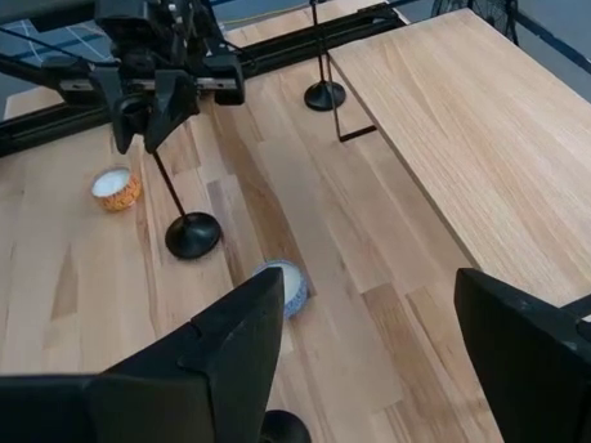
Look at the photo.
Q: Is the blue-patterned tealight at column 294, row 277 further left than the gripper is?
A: yep
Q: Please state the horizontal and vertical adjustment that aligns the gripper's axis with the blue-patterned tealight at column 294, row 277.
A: 0.060 m left, 0.173 m down
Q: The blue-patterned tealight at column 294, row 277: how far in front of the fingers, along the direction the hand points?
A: 0.311 m
